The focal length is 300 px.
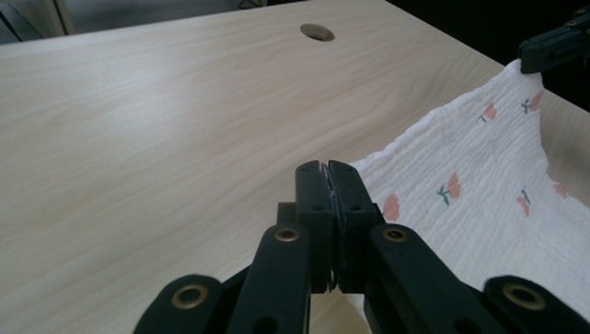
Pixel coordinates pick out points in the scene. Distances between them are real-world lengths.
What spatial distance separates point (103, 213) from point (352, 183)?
0.164 m

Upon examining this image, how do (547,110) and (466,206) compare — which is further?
(547,110)

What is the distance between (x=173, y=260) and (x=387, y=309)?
5.57 inches

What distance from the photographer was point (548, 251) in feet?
0.774

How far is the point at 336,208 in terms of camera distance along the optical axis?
8.3 cm

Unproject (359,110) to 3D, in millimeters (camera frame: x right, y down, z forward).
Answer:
(67, -58, 312)

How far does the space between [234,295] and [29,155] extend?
21.2 cm

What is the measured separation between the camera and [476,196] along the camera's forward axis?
246 mm

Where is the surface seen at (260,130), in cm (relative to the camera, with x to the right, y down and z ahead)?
(-3.0, -3.2, 26.1)

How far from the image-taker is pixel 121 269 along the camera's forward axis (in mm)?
164

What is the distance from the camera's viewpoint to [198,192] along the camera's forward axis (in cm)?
20.6

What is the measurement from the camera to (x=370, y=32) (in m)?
0.452

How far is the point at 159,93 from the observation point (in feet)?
0.862

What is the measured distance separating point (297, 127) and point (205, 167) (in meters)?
0.092

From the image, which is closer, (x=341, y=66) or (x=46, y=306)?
(x=46, y=306)

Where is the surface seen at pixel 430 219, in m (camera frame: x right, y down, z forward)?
(0.093, 0.035, 0.206)

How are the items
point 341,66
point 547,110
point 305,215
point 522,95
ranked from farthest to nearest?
point 547,110 > point 341,66 > point 522,95 > point 305,215

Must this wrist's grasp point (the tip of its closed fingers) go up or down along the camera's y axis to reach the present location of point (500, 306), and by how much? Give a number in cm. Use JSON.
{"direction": "down", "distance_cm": 1.7}

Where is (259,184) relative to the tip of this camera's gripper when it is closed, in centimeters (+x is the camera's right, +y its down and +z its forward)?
(-3.6, 0.5, 10.8)

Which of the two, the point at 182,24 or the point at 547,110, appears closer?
the point at 182,24

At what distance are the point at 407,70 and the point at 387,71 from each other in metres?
0.033

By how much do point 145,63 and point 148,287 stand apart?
0.215m

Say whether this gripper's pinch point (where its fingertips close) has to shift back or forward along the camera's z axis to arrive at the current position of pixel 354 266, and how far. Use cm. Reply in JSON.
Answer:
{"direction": "back", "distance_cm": 3.6}

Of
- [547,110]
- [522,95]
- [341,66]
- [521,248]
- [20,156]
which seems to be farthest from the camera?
[547,110]

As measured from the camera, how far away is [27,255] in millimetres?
159

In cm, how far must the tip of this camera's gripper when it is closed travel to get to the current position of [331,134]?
17.0

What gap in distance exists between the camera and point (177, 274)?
168 mm
